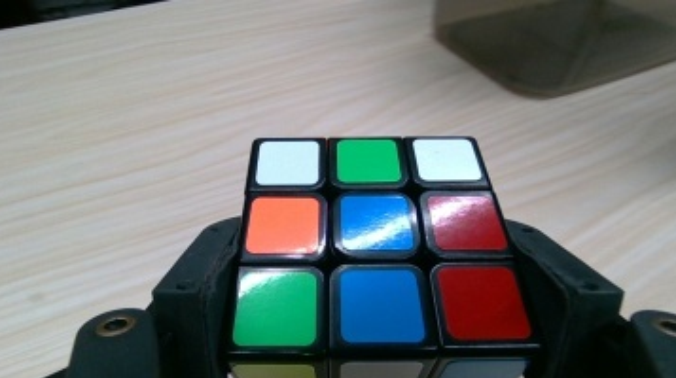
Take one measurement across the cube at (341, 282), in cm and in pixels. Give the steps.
Actual size: about 5.1 cm
Edges: (235, 282), (515, 282)
Size in pixels = 515 - 235 = 280 px
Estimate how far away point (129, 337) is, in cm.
6.1
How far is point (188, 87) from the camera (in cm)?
28.2
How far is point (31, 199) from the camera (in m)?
0.21
